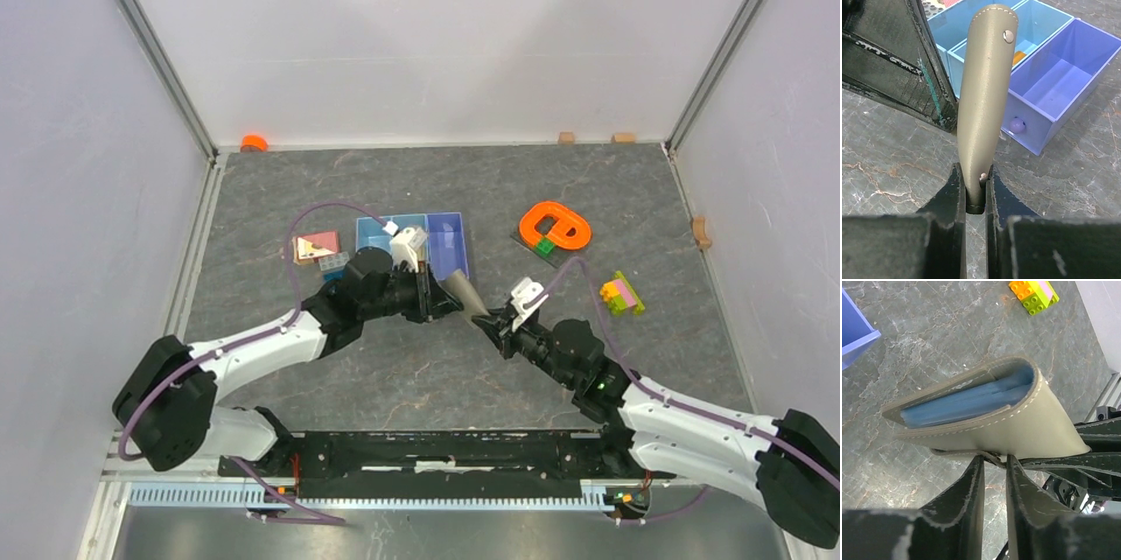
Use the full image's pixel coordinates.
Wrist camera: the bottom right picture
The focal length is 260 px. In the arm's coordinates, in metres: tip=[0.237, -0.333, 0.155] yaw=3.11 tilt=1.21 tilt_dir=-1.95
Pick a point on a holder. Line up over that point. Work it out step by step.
Holder: at (997, 424)
Going straight down, the gripper lands at: (896, 469)
Offset right in the picture ≈ -0.031 m, ignoring height (the point only appears right of the landing spot because of the viewpoint)
Offset up in the picture ≈ 0.010 m
Picture right, in the arm's axes = (cos(yaw), sin(yaw)) = (cos(3.11), sin(3.11)) = (-1.000, 0.032)
Picture up, in the arm's axes = (-sin(yaw), cos(yaw)) = (-0.032, -1.000)
Move = offset right * picture right + offset up * picture up = -0.031 * (-1.000, 0.032) + 0.010 * (-0.032, -1.000) = (0.031, -0.011) m
Target = tip + move = (0.237, -0.333) + (0.031, -0.011) = (0.268, -0.344) m
Distance to move = sqrt(0.031^2 + (-0.011)^2) = 0.033 m
Lined up to begin with (within 0.02 m)? 0.033 >= 0.02, so no
